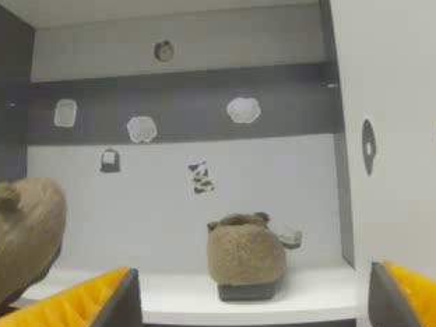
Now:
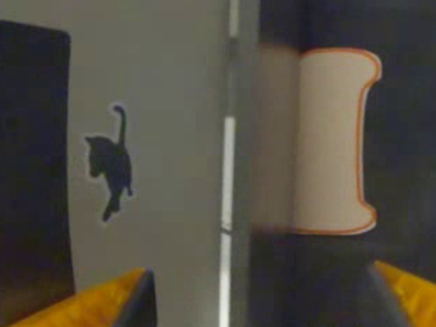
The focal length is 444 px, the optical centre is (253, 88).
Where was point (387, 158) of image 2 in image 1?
hidden
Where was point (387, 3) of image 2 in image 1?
hidden
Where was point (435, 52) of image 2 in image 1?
out of view
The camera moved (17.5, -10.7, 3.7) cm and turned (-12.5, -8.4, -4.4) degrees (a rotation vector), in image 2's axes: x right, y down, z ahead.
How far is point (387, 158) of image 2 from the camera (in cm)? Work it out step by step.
In image 1: hidden, so can't triangulate
Estimated depth ~ 63.0 cm
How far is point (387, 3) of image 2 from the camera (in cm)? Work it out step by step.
In image 1: hidden, so can't triangulate
Estimated depth ~ 62.0 cm
